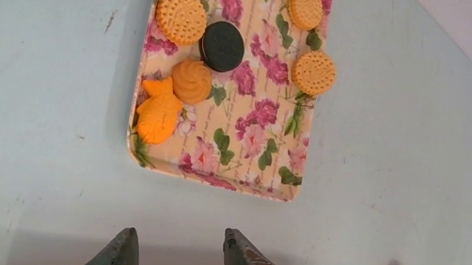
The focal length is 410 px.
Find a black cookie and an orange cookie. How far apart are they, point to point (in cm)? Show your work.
Black cookie: pixel (219, 43), depth ≈ 37.7 cm
Orange cookie: pixel (180, 15), depth ≈ 35.5 cm
Gap across the image ≈ 4.0 cm
Depth gap = 37.7 - 35.5 = 2.2 cm
Total distance = sqrt(gap across the image^2 + depth gap^2) = sqrt(4.0^2 + 2.2^2) = 4.6 cm
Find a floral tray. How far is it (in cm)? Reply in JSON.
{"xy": [236, 145], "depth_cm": 41.0}
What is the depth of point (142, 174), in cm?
36.0
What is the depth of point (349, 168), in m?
0.516
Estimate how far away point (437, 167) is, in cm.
63.6
